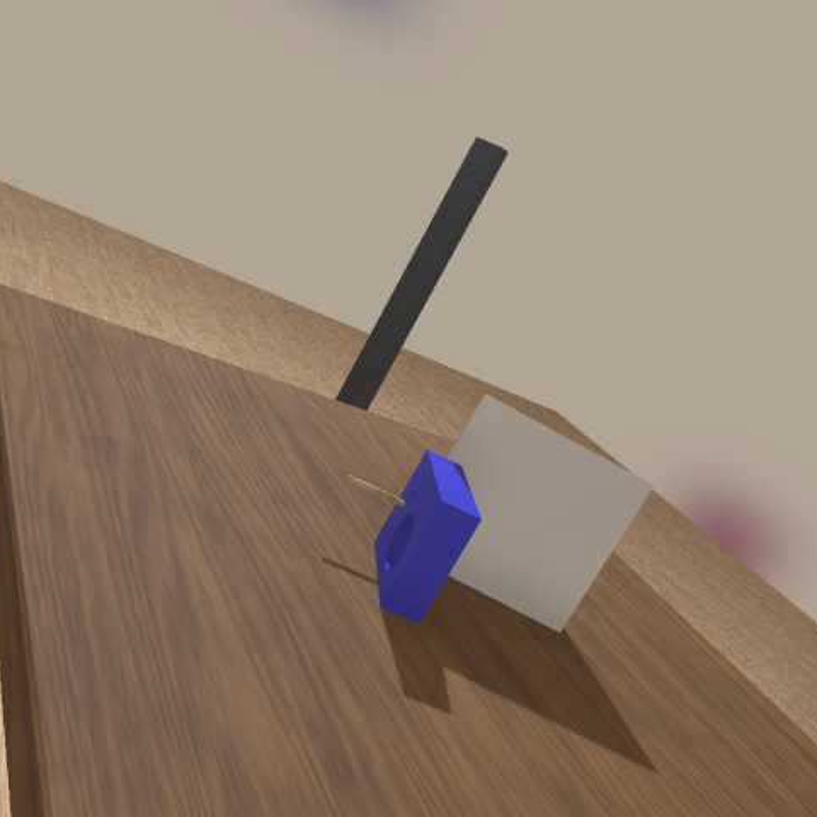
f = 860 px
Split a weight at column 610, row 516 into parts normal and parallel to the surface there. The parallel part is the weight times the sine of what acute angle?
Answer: About 90°.
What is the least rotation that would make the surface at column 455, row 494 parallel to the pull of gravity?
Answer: About 90°.
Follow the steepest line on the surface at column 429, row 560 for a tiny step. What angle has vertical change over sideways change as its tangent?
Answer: About 90°.
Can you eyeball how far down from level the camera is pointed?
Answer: About 13°.
